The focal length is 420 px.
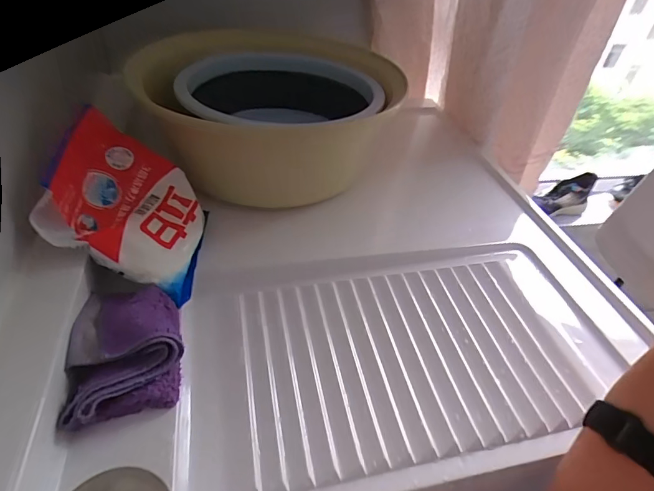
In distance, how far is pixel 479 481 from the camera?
1.175ft

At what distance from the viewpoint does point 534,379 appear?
0.41 metres

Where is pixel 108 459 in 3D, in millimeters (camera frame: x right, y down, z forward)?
(-164, 160, 316)

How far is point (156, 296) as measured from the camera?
406 millimetres

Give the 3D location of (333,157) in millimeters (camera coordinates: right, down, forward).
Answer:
(8, -107, 511)

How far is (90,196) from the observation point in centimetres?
43.6

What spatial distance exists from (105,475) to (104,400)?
0.174 feet

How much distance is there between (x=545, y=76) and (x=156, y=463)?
77.7cm

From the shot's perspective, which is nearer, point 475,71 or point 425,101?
point 475,71

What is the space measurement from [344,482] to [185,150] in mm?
402

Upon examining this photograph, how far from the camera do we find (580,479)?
0.32m

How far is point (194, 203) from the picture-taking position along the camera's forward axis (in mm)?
498

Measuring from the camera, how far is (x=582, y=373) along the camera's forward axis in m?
0.42

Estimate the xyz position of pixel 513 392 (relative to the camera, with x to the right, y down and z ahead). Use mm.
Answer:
(179, 142, 405)

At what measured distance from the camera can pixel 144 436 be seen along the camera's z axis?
33.6 cm

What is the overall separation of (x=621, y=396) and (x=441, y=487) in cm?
15.8

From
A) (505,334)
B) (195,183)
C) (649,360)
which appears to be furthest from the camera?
(195,183)

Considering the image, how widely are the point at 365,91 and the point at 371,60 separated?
7.9 cm

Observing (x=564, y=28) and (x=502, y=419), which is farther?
(x=564, y=28)

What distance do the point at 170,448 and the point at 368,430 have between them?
16.6 cm

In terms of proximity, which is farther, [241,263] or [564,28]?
[564,28]

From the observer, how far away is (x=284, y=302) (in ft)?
1.62

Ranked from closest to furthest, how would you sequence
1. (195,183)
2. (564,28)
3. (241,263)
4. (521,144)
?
1. (241,263)
2. (195,183)
3. (564,28)
4. (521,144)
